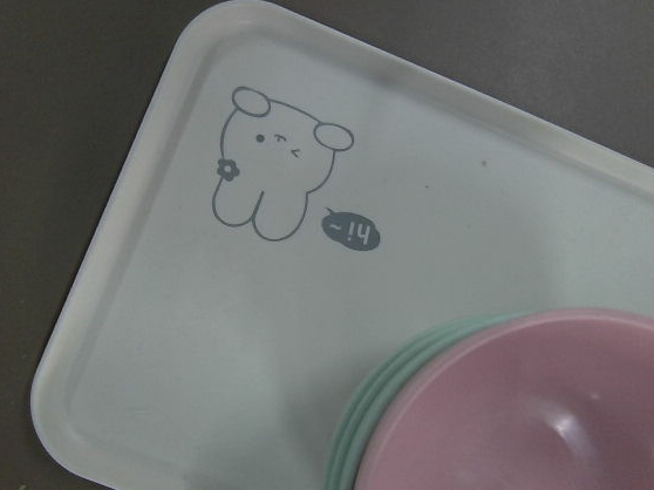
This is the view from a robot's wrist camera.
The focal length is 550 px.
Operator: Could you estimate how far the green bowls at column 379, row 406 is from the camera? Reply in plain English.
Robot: From where the picture was taken, the green bowls at column 379, row 406 is about 195 mm away.
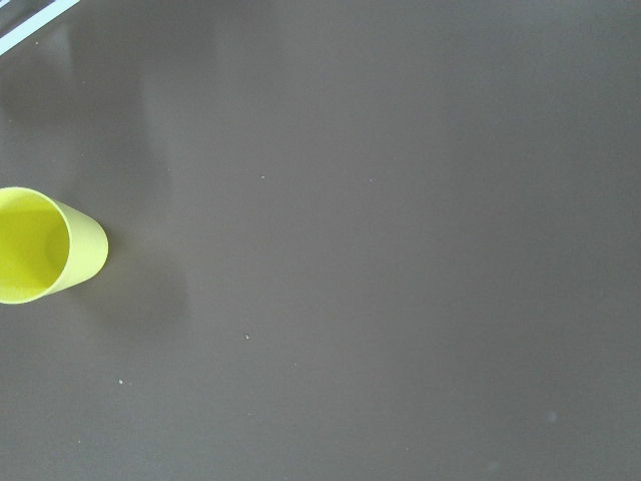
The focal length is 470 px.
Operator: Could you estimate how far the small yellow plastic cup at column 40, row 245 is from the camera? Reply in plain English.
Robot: From where the picture was taken, the small yellow plastic cup at column 40, row 245 is about 369 mm away.
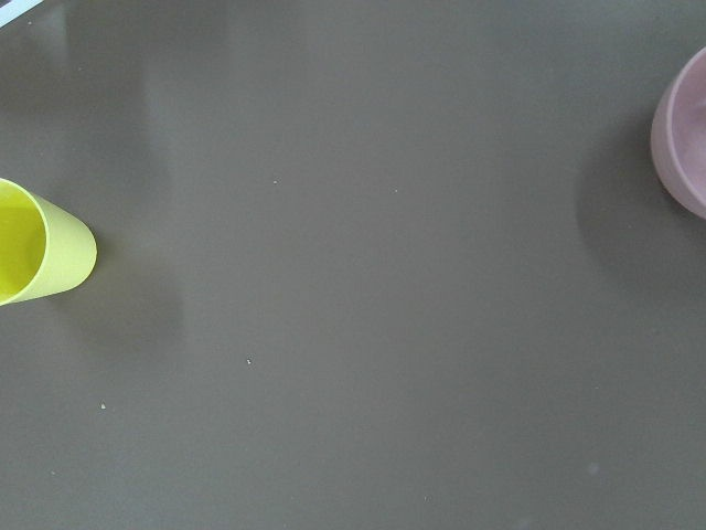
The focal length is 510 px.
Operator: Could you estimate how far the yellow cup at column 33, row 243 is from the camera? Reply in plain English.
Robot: From where the picture was taken, the yellow cup at column 33, row 243 is about 368 mm away.
